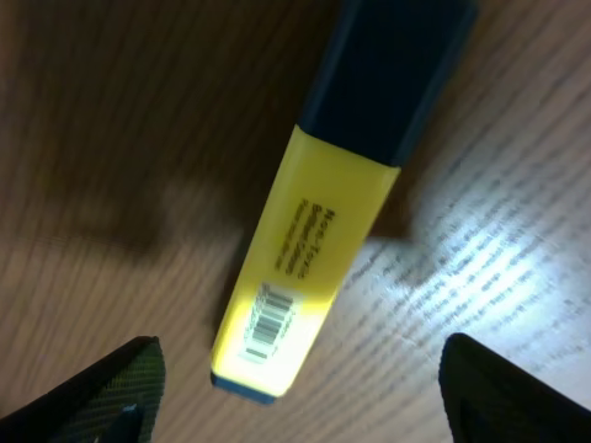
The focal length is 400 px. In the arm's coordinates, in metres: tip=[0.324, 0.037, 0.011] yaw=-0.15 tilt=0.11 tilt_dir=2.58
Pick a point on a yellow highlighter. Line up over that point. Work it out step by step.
Yellow highlighter: pixel (397, 41)
Going straight down, the gripper lands at: (302, 337)
Offset right in the image ≈ 0.018 m
Offset up in the image ≈ 0.071 m
Image right, in the arm's axes = (cos(yaw), sin(yaw)) = (cos(-0.15), sin(-0.15)) = (0.989, -0.149)
Image up, in the arm's axes = (-sin(yaw), cos(yaw)) = (0.149, 0.989)
Move = offset right × image right + offset up × image up = 0.018 × (0.989, -0.149) + 0.071 × (0.149, 0.989) = (0.028, 0.068) m
Goal = tip + move = (0.324, 0.037) + (0.028, 0.068) = (0.352, 0.105) m
Distance to move = √(0.028² + 0.068²) = 0.074 m
Lined up to begin with (within 0.02 m)? 0.074 ≥ 0.02, so no
